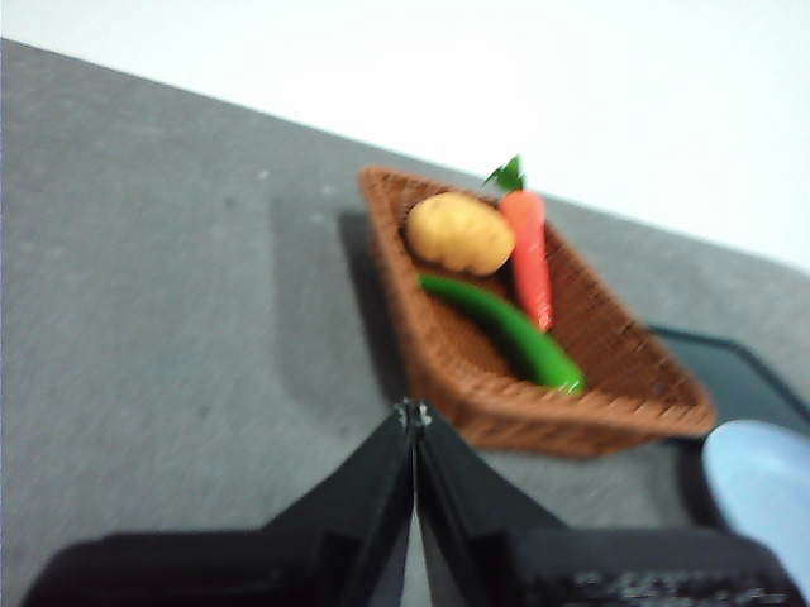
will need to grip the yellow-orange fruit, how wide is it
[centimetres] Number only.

9.1

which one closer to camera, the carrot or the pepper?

pepper

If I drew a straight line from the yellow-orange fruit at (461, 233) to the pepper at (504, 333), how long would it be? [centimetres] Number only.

9.7

